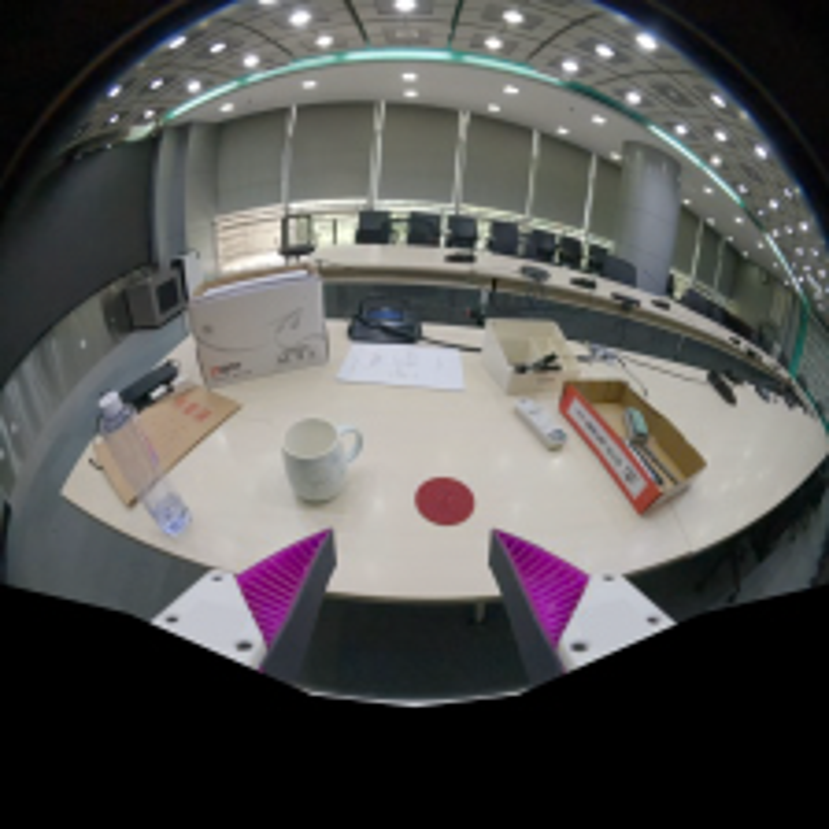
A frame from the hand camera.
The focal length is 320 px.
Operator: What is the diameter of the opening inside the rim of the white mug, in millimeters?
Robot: 76
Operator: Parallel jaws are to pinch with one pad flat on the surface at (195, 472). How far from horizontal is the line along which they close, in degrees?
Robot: 90
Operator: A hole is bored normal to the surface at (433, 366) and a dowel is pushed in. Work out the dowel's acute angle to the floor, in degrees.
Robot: 89
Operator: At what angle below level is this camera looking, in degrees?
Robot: 37
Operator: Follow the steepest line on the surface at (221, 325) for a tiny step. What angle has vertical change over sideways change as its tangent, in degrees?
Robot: 90
